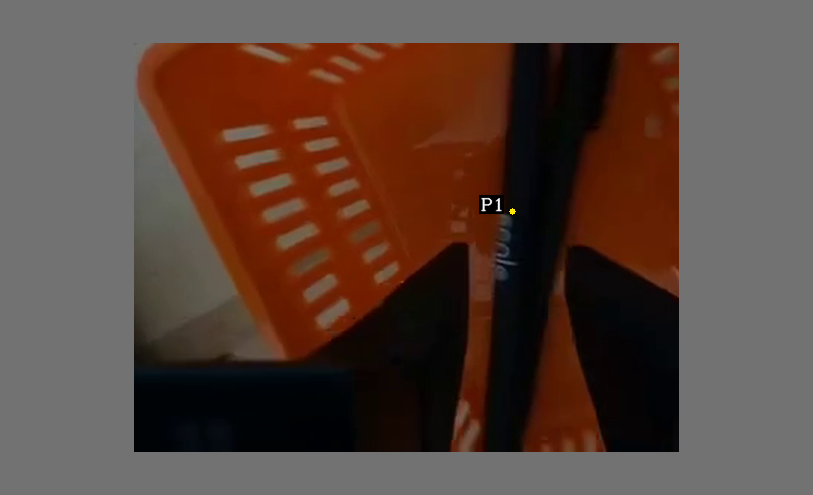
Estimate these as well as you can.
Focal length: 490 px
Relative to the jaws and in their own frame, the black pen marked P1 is 0 centimetres left, 0 centimetres up and 3 centimetres forward.
